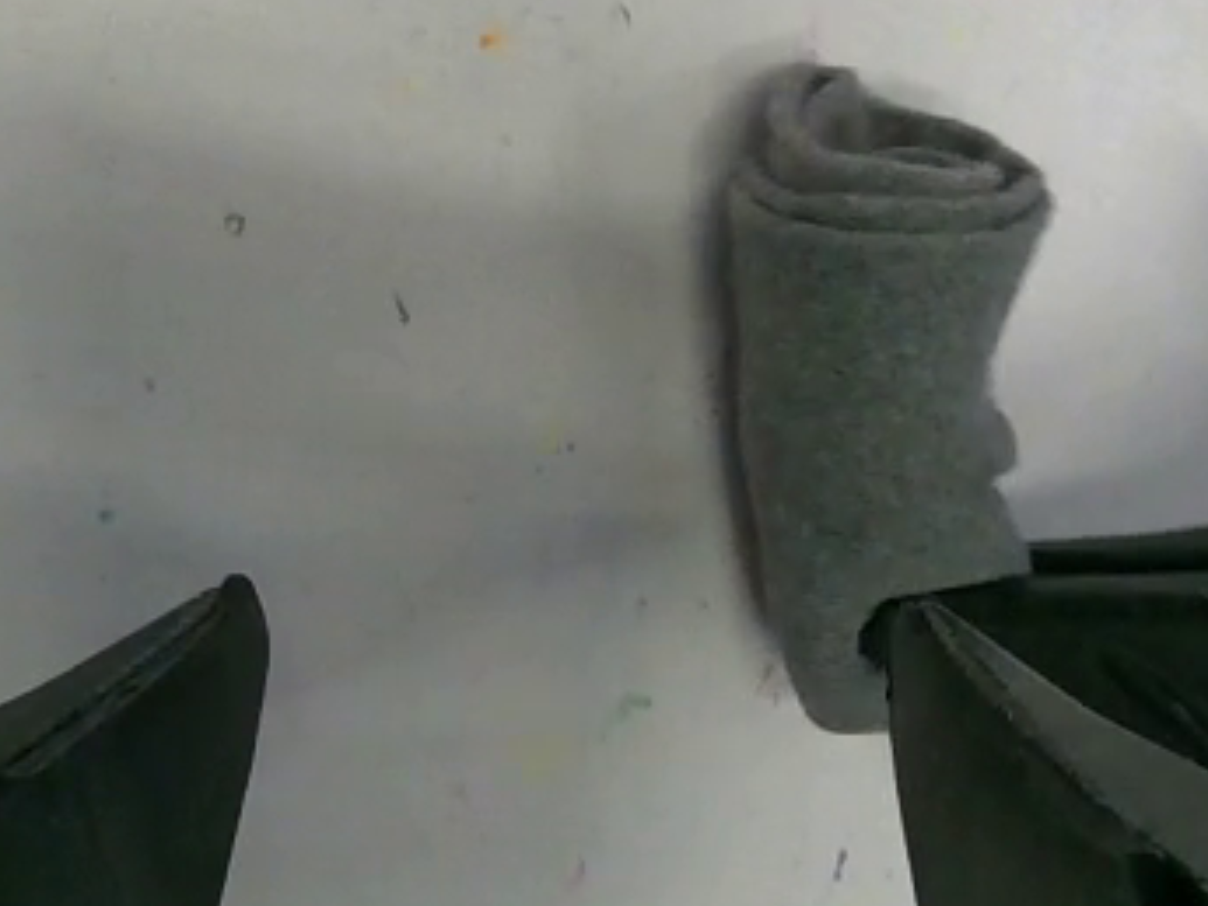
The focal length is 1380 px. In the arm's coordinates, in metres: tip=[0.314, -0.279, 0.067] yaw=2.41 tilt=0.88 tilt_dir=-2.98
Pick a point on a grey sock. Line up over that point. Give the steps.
Grey sock: pixel (887, 225)
Where the gripper would land: (351, 513)
Gap right in the image ~ 0.066 m
Gap up in the image ~ 0.040 m
Image right, in the arm's axes = (cos(yaw), sin(yaw)) = (cos(2.41), sin(2.41)) = (-0.744, 0.668)
Image up, in the arm's axes = (-sin(yaw), cos(yaw)) = (-0.668, -0.744)
Move = gap right * image right + gap up * image up = 0.066 * (-0.744, 0.668) + 0.040 * (-0.668, -0.744) = (-0.076, 0.014) m
Goal = tip + move = (0.314, -0.279) + (-0.076, 0.014) = (0.238, -0.265) m
Distance to move = sqrt((-0.076)**2 + 0.014**2) = 0.077 m
Lined up before moving (within 0.02 m)? 0.077 >= 0.02, so no
